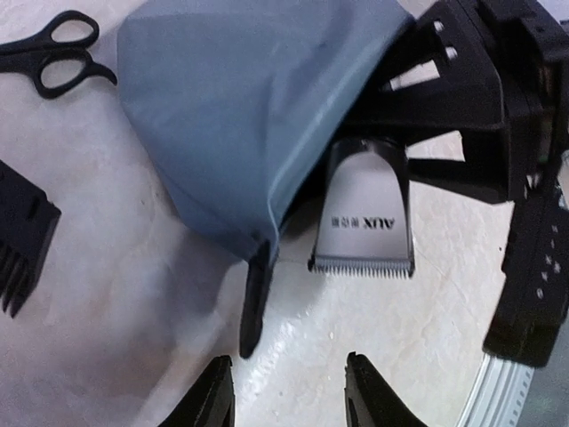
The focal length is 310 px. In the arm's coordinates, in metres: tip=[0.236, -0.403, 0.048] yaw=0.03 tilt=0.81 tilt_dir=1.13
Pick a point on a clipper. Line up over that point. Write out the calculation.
Clipper: at (364, 239)
Spot straight below the gripper: (252, 351)
Offset right in the image ≈ 0.036 m
Offset up in the image ≈ 0.046 m
Image right, in the arm's axes = (cos(yaw), sin(yaw)) = (cos(0.03), sin(0.03)) = (1.000, 0.030)
Image up, in the arm's axes = (-sin(yaw), cos(yaw)) = (-0.030, 1.000)
Move = offset right × image right + offset up × image up = 0.036 × (1.000, 0.030) + 0.046 × (-0.030, 1.000) = (0.035, 0.047) m
Goal = tip + move = (0.236, -0.403) + (0.035, 0.047) = (0.271, -0.356) m
Distance to move = √(0.035² + 0.047²) = 0.059 m
Lined up before moving (within 0.02 m)? 0.059 ≥ 0.02, so no
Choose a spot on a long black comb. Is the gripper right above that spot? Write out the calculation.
Long black comb: at (28, 217)
Spot straight below the gripper: (252, 351)
Offset right in the image ≈ -0.093 m
Offset up in the image ≈ 0.049 m
Image right, in the arm's axes = (cos(yaw), sin(yaw)) = (cos(0.03), sin(0.03)) = (1.000, 0.030)
Image up, in the arm's axes = (-sin(yaw), cos(yaw)) = (-0.030, 1.000)
Move = offset right × image right + offset up × image up = -0.093 × (1.000, 0.030) + 0.049 × (-0.030, 1.000) = (-0.094, 0.046) m
Goal = tip + move = (0.236, -0.403) + (-0.094, 0.046) = (0.142, -0.357) m
Distance to move = √((-0.094)² + 0.046²) = 0.105 m
Lined up (within 0.02 m)? 0.105 ≥ 0.02, so no
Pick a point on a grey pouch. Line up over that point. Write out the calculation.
Grey pouch: at (240, 89)
Spot straight below the gripper: (252, 351)
Offset right in the image ≈ -0.020 m
Offset up in the image ≈ 0.093 m
Image right, in the arm's axes = (cos(yaw), sin(yaw)) = (cos(0.03), sin(0.03)) = (1.000, 0.030)
Image up, in the arm's axes = (-sin(yaw), cos(yaw)) = (-0.030, 1.000)
Move = offset right × image right + offset up × image up = -0.020 × (1.000, 0.030) + 0.093 × (-0.030, 1.000) = (-0.023, 0.092) m
Goal = tip + move = (0.236, -0.403) + (-0.023, 0.092) = (0.213, -0.311) m
Distance to move = √((-0.023)² + 0.092²) = 0.095 m
Lined up before moving (within 0.02 m)? 0.095 ≥ 0.02, so no
